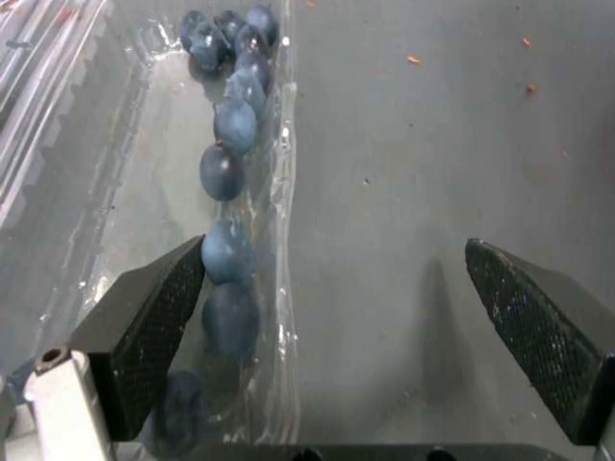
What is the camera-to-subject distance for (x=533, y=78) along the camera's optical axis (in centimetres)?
20.4

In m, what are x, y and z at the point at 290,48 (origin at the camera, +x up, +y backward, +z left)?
(0.090, -0.203, 0.012)

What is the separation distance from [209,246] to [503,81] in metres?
0.200

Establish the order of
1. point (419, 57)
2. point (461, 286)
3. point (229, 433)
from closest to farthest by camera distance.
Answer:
point (229, 433), point (461, 286), point (419, 57)

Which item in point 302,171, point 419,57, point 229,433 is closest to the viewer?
point 229,433

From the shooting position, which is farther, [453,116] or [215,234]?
[453,116]

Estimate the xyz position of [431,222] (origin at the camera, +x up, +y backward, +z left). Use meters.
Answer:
(0.003, -0.147, -0.058)

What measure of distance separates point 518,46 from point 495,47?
0.018 meters

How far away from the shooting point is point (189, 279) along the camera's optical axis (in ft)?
0.344

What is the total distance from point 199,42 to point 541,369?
0.604ft

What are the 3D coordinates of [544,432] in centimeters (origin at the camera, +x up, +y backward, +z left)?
(-5.3, -10.9, -8.3)

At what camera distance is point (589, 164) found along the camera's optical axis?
6.70 inches

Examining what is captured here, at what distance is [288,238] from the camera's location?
0.457 feet

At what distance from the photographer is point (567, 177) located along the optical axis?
0.165 metres

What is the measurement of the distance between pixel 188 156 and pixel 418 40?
0.542ft

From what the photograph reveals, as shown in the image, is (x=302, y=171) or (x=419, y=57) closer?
(x=302, y=171)

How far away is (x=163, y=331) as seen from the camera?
87 millimetres

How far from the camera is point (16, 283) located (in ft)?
0.406

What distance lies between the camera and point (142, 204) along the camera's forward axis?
0.471ft

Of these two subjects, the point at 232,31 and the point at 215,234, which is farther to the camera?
the point at 232,31

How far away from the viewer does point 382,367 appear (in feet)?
0.381

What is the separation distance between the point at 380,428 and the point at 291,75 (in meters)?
0.153

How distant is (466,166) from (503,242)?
0.037 metres
